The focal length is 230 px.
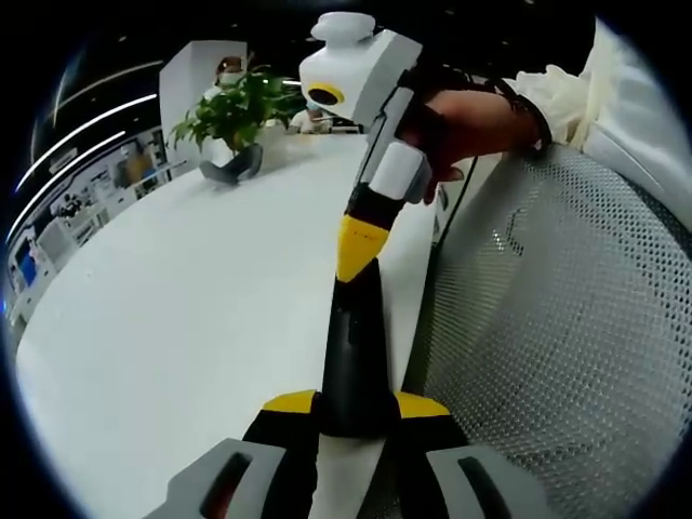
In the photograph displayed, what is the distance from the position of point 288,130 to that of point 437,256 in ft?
1.99

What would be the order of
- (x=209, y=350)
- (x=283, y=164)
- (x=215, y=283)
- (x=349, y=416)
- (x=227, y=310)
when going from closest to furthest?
(x=349, y=416)
(x=209, y=350)
(x=227, y=310)
(x=215, y=283)
(x=283, y=164)

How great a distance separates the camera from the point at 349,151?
27.18 inches

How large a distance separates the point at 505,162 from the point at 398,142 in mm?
129

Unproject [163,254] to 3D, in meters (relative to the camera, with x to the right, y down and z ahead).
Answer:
(-0.290, -0.034, 0.249)

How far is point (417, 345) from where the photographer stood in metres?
0.16

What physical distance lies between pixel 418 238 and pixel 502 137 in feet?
0.48

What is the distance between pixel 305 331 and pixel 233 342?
0.194 ft

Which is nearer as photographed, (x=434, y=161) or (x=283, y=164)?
(x=434, y=161)

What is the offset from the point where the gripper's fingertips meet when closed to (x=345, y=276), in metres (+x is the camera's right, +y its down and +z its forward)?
(-0.006, -0.051, 0.029)

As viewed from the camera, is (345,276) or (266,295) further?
(266,295)

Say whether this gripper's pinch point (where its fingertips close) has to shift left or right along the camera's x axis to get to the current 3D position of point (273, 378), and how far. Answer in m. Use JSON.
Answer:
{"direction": "left", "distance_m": 0.053}

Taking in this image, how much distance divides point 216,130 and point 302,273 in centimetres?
54.0

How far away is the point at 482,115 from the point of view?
0.390 ft

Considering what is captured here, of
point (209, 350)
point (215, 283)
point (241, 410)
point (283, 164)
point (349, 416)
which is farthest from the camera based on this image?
point (283, 164)

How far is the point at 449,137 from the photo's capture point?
0.431 feet

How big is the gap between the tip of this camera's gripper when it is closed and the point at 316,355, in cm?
3.5

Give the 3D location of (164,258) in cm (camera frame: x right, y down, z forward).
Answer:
(-27.7, -2.6, 24.0)

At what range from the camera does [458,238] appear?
0.20 m

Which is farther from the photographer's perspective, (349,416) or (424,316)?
(424,316)

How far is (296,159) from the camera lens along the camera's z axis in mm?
632

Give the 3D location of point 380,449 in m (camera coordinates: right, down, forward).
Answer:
(0.012, 0.092, 0.097)

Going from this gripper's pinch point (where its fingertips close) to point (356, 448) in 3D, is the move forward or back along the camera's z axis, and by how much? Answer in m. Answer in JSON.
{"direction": "back", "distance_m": 0.027}

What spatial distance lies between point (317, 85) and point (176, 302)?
233 millimetres

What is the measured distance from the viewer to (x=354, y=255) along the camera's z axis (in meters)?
0.14

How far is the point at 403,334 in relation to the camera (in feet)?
0.50

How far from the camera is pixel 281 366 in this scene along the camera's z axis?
5.53 inches
